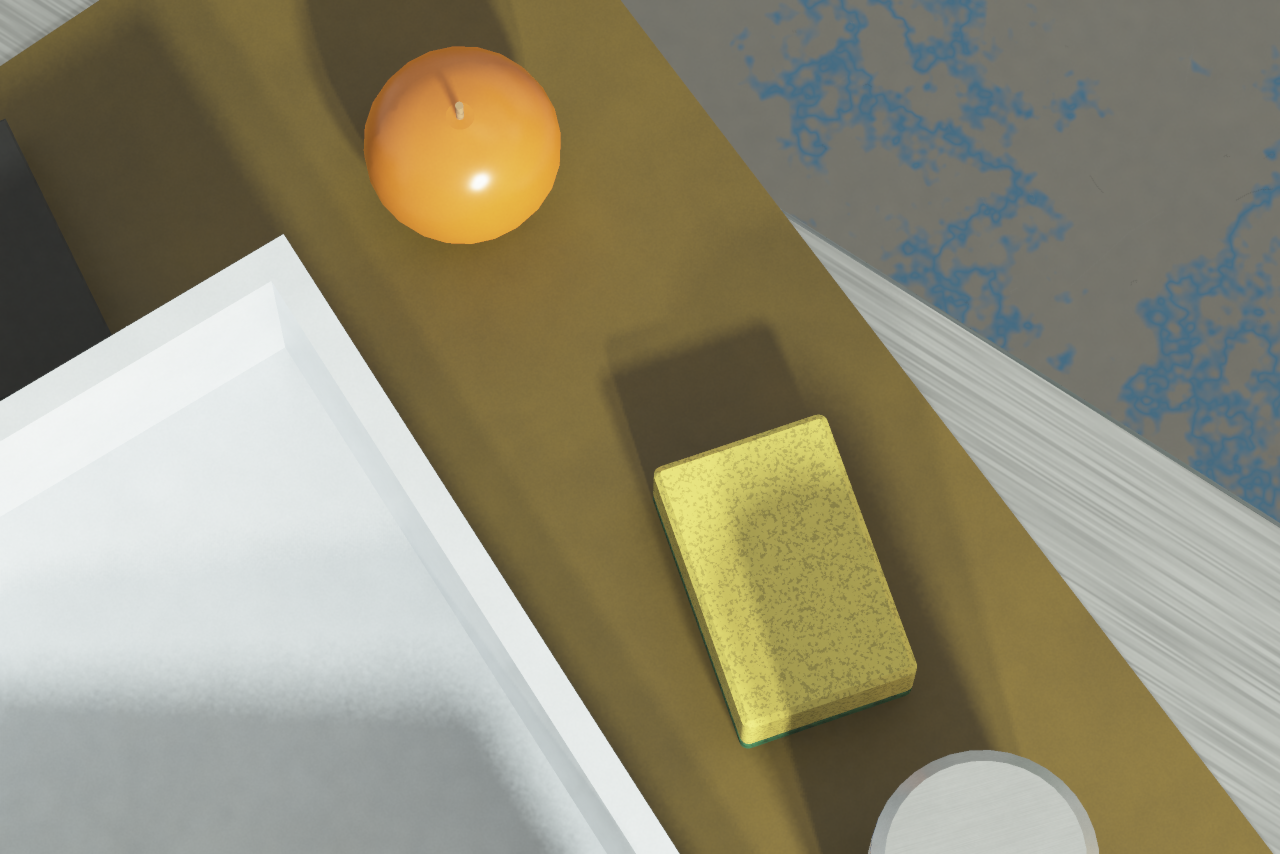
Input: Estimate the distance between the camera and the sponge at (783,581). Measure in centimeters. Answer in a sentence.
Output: From the lens, the sponge at (783,581) is about 162 cm away.
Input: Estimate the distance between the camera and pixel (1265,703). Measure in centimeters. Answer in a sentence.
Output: From the lens, pixel (1265,703) is about 165 cm away.
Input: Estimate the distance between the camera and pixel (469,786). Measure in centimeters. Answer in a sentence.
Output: From the lens, pixel (469,786) is about 163 cm away.
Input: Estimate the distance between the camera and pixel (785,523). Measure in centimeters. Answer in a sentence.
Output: From the lens, pixel (785,523) is about 163 cm away.
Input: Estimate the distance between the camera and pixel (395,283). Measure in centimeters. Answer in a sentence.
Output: From the lens, pixel (395,283) is about 168 cm away.
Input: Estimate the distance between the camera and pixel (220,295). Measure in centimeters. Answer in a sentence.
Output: From the lens, pixel (220,295) is about 160 cm away.
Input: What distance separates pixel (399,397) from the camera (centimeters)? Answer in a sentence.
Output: From the lens, pixel (399,397) is about 167 cm away.
